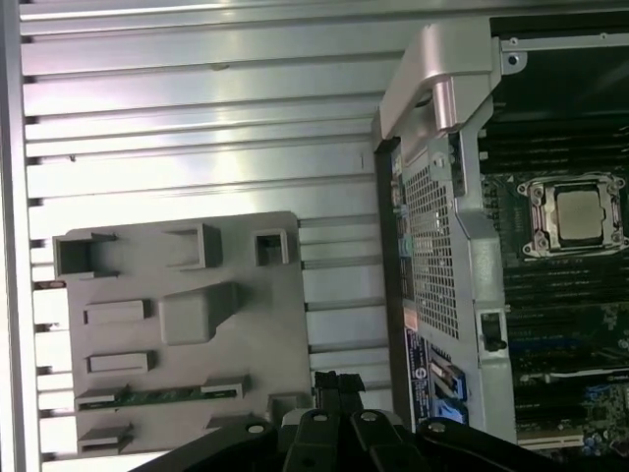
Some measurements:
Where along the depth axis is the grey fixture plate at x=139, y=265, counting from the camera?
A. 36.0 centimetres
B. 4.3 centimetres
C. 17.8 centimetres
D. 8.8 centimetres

A.

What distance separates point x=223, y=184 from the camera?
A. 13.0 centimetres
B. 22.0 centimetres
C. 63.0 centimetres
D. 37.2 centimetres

D.

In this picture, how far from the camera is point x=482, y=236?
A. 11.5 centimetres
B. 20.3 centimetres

B.

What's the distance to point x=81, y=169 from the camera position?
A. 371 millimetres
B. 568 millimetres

A.

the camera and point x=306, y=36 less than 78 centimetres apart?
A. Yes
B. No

A.

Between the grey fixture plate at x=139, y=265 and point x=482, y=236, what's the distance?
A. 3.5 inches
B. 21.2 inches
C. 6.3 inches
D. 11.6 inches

D.

